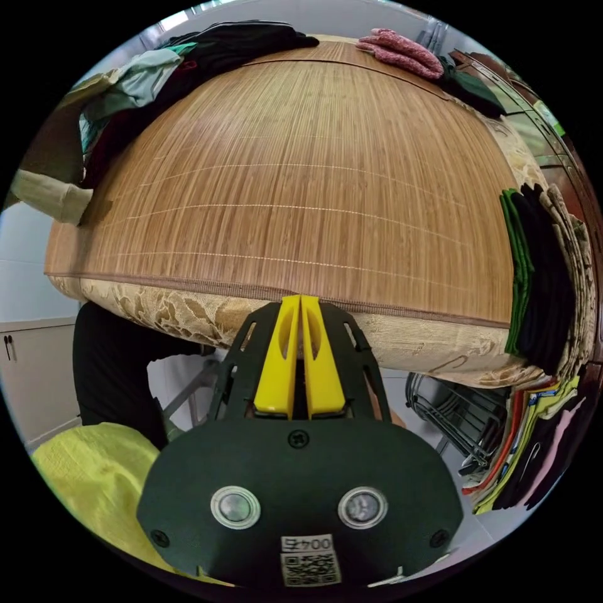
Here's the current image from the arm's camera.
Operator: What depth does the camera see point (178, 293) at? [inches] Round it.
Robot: It's roughly 8 in from the lens.
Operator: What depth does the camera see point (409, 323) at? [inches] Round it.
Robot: It's roughly 8 in from the lens.
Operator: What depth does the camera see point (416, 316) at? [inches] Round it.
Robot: It's roughly 8 in from the lens.
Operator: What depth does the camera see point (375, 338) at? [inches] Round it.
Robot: It's roughly 8 in from the lens.
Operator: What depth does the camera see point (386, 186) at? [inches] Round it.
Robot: It's roughly 8 in from the lens.
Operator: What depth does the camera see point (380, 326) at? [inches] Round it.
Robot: It's roughly 8 in from the lens.
